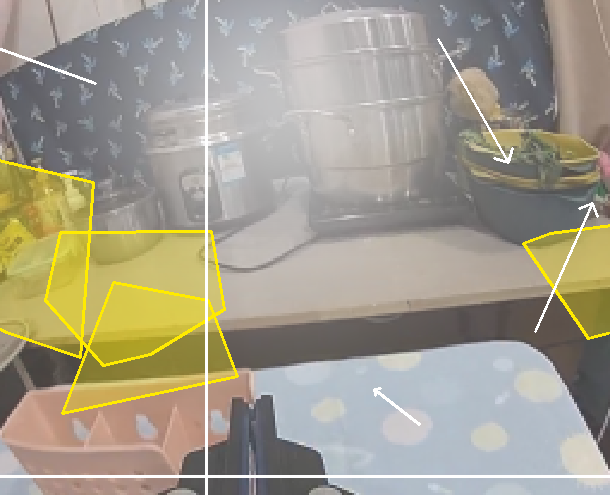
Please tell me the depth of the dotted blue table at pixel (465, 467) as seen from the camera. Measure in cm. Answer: 33.3
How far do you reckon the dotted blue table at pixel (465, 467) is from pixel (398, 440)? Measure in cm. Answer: 7.1
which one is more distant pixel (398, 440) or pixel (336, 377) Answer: pixel (336, 377)
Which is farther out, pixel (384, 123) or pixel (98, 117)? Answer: pixel (98, 117)
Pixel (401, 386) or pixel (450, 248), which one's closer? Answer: pixel (401, 386)
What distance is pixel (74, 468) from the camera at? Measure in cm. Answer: 23.5
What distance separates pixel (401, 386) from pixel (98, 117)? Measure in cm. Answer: 102.4
